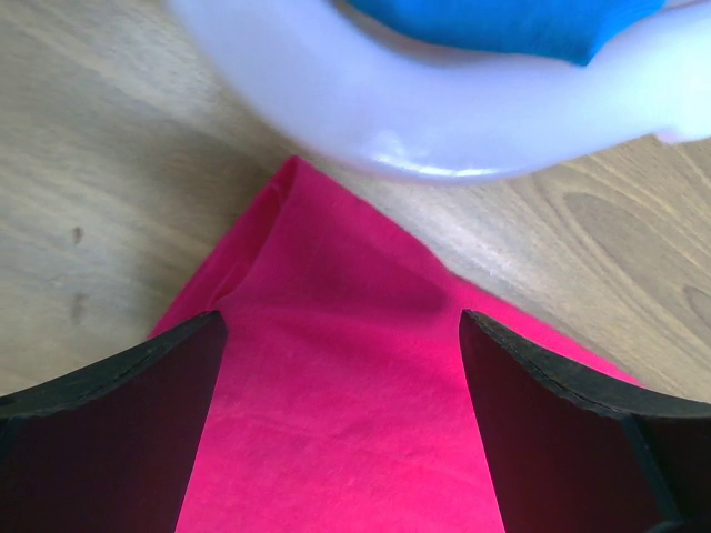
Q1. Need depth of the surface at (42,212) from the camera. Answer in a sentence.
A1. The surface at (42,212) is at a depth of 13.6 cm.

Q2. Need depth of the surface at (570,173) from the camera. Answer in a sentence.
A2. The surface at (570,173) is at a depth of 18.2 cm.

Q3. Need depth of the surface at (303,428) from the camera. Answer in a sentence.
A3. The surface at (303,428) is at a depth of 17.7 cm.

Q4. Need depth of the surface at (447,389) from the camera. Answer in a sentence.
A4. The surface at (447,389) is at a depth of 18.6 cm.

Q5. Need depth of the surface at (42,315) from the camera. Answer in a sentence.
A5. The surface at (42,315) is at a depth of 14.5 cm.

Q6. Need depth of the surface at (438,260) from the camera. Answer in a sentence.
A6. The surface at (438,260) is at a depth of 17.6 cm.

